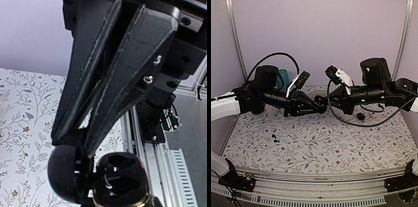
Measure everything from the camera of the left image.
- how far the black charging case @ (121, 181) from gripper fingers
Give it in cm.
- Roughly 1.9 centimeters
